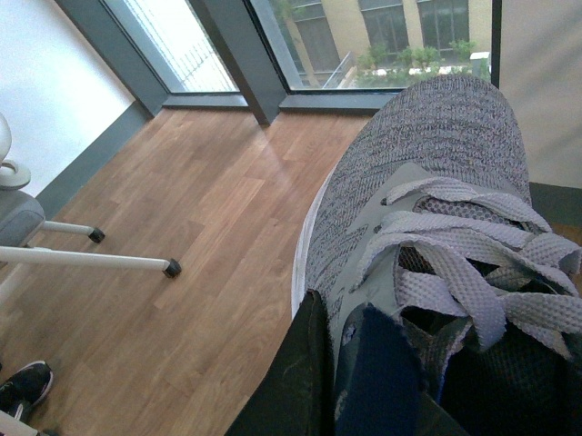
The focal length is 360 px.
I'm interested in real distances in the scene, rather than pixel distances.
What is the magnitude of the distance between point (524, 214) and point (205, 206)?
1.15m

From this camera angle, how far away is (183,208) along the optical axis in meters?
1.24

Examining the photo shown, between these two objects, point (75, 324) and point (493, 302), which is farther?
point (75, 324)

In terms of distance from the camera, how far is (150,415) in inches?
31.19

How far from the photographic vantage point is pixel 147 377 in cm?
86.0

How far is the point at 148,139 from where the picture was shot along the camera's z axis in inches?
68.46

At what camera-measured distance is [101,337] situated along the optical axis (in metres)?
1.01

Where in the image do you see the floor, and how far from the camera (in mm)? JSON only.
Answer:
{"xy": [183, 228], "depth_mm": 1170}

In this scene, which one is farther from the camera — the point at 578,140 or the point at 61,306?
the point at 61,306

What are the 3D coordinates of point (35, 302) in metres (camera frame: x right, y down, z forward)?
(-0.887, 0.274, 1.250)

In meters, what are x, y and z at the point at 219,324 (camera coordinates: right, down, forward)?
(-0.170, 0.243, 0.868)

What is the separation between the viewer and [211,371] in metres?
0.80

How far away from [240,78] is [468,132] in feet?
4.10

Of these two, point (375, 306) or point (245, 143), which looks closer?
point (375, 306)

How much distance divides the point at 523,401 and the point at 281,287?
0.79m

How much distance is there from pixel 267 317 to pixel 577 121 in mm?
663

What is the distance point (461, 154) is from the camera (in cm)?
12.5

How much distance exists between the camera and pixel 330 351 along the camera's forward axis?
0.07 metres
